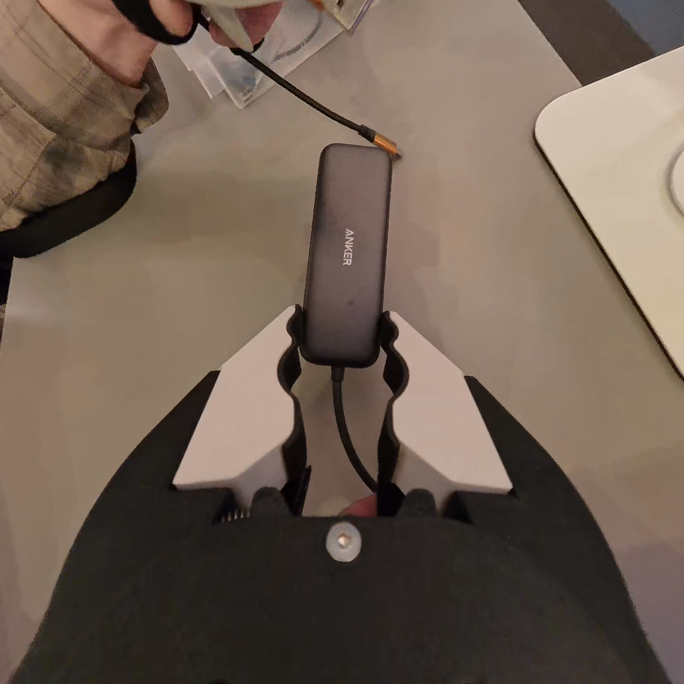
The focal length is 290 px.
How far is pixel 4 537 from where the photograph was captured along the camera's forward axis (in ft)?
0.798

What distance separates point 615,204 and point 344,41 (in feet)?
0.954

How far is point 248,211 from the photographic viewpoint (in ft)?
0.872

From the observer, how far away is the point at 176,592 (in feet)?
0.144

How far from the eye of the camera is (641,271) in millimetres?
169

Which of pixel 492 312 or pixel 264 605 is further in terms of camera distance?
pixel 492 312

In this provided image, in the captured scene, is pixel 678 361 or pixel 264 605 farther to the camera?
pixel 678 361

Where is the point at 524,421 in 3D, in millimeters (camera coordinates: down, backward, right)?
(46, -169, 105)

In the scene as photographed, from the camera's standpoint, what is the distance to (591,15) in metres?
0.224

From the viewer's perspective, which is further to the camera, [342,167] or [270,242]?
[270,242]

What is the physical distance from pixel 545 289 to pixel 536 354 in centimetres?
4.3

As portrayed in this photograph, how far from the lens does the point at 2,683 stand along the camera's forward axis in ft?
0.691

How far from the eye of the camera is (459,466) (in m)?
0.066

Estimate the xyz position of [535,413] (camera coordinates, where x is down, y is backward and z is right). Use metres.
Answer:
(0.041, -0.168, 0.111)

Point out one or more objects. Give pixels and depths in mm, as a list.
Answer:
- desk (466, 256): 202 mm
- dark hub (346, 253): 148 mm

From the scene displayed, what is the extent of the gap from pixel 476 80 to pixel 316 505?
0.343 meters

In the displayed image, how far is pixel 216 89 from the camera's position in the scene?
0.320 m

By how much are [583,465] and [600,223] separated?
14.5 cm
